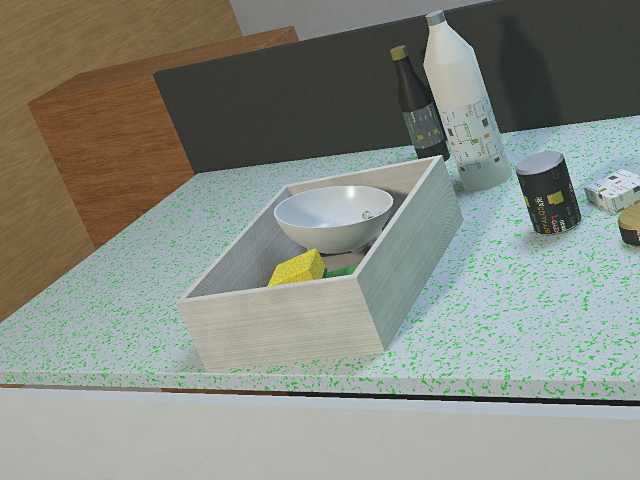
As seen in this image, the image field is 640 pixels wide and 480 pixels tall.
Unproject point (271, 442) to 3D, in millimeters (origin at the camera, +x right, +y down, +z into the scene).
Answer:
(-57, 237, 1342)

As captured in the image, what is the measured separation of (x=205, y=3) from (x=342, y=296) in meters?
3.716

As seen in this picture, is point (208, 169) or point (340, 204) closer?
point (340, 204)

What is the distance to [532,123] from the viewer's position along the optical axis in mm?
2169

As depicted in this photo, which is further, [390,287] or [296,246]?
[296,246]

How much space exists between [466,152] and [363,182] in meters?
0.189

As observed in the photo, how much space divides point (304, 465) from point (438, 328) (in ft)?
1.122

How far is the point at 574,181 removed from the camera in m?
1.881

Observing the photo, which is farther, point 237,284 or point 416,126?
point 416,126

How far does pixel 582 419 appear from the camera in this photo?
107.8 cm

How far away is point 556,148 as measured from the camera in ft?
6.703

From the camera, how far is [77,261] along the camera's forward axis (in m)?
4.516

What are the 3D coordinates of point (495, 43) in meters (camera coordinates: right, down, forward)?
(0.325, -0.364, 2.126)

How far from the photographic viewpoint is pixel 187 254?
7.286 feet

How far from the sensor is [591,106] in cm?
208.8

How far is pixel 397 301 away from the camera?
163.4cm

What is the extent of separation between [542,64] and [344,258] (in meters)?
0.537
